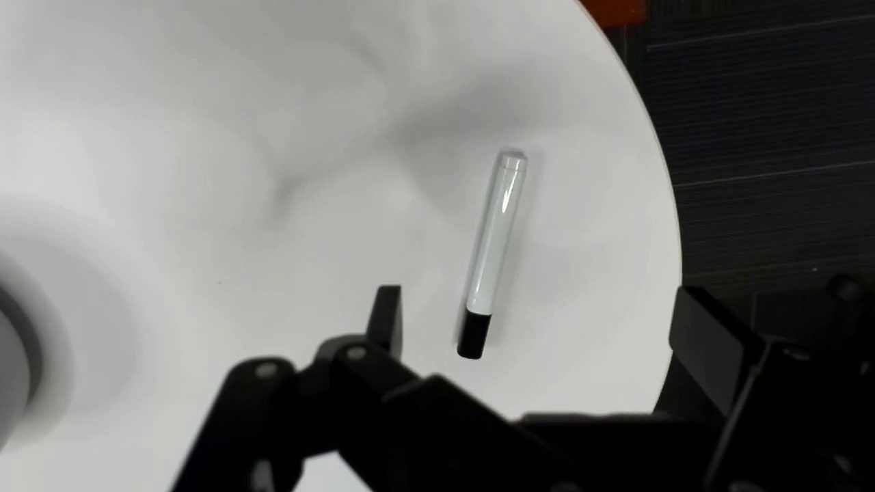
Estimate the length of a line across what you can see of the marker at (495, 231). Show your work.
Real size ~ 14.4 cm
Opposite edges: (468, 357), (514, 150)
Size in the image = sqrt((514 - 468)**2 + (357 - 150)**2) = 212 px
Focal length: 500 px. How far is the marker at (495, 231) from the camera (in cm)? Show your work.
Distance from the camera = focal length * real size / size in the image = 500 * 14.4 / 212 = 34.0 cm
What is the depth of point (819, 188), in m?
1.103
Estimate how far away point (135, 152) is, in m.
0.314
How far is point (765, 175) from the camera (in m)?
1.095
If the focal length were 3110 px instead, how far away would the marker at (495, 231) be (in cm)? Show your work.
Distance from the camera = focal length * real size / size in the image = 3110 * 14.4 / 212 = 211.2 cm
